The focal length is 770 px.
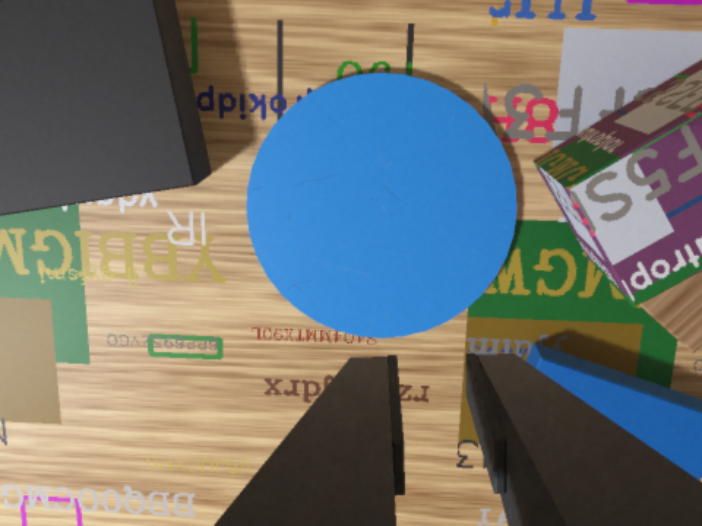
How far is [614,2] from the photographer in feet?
0.89

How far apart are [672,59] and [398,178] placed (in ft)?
0.35

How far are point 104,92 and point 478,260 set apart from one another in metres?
0.15

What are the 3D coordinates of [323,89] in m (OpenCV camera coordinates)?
(-0.010, -0.063, 0.280)

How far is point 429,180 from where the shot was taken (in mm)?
288

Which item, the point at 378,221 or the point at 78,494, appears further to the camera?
the point at 78,494

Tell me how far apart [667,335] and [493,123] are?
0.361ft

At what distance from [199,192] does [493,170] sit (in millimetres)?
112

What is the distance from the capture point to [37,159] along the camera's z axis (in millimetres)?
270

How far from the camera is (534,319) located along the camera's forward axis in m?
0.30

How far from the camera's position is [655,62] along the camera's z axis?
0.905 feet

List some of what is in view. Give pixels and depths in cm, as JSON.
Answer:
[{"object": "block", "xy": [699, 306], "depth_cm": 27.0}, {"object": "coaster", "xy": [380, 205], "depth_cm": 29.1}, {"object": "box", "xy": [691, 173], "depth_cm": 22.9}]

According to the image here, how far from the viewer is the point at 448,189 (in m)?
0.29

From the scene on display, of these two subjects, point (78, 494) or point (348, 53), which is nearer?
point (348, 53)

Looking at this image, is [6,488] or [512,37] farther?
[6,488]

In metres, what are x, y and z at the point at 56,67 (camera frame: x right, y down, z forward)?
(-0.100, -0.066, 0.261)

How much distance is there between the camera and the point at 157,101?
0.861 feet

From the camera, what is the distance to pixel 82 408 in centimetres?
32.6
